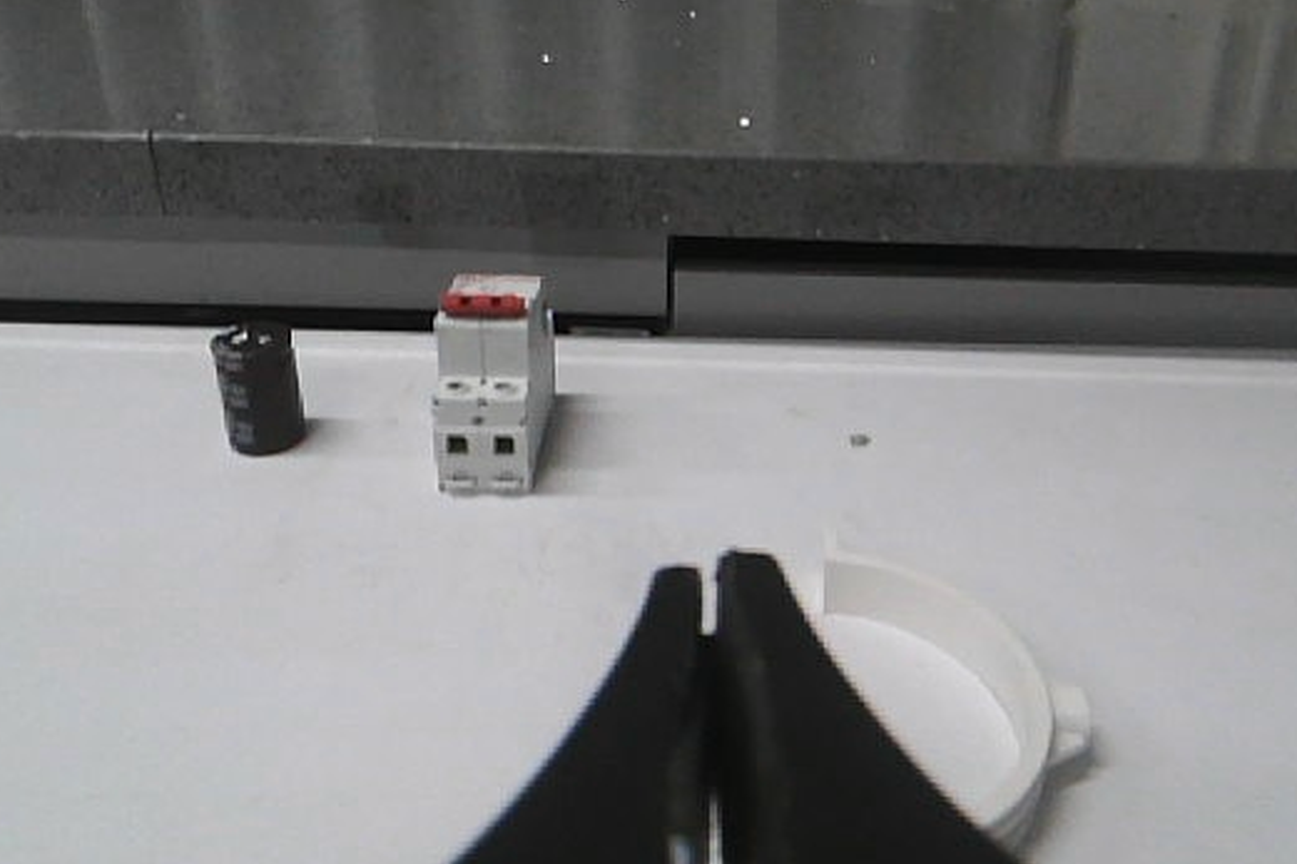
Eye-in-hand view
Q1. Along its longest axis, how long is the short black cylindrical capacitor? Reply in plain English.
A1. Lengthwise, the short black cylindrical capacitor comes in at around 54mm.

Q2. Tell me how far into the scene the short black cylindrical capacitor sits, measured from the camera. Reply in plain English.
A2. The distance from the camera to the short black cylindrical capacitor is 477mm.

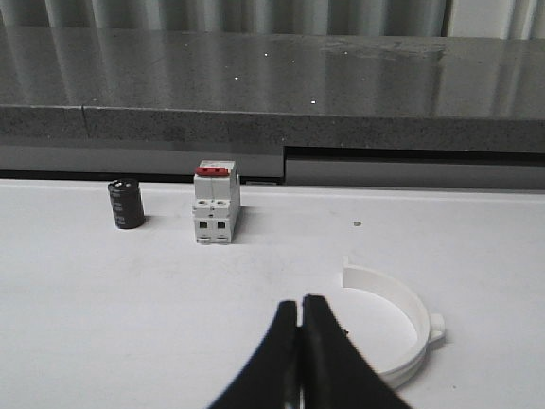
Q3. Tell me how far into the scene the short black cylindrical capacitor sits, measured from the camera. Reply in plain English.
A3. The distance from the camera to the short black cylindrical capacitor is 471mm.

